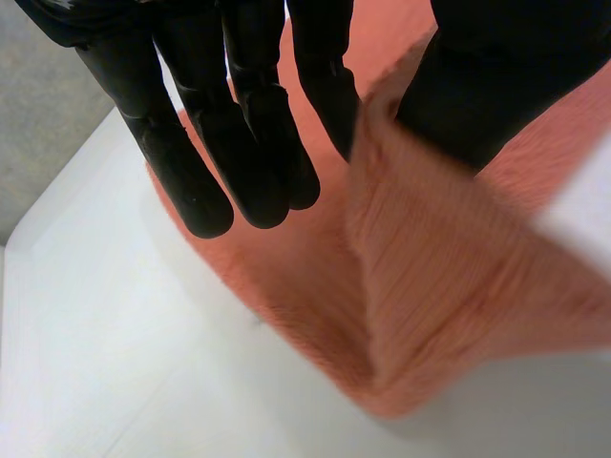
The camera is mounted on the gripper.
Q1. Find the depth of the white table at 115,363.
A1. Roughly 29.7 centimeters.

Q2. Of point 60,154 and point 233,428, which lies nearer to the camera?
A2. Point 233,428.

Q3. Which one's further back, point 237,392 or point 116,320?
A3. Point 116,320.

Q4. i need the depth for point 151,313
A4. Roughly 30.3 centimeters.

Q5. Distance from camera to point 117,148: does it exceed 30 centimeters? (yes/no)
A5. Yes.

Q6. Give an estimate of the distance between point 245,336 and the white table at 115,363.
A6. Roughly 12.9 centimeters.

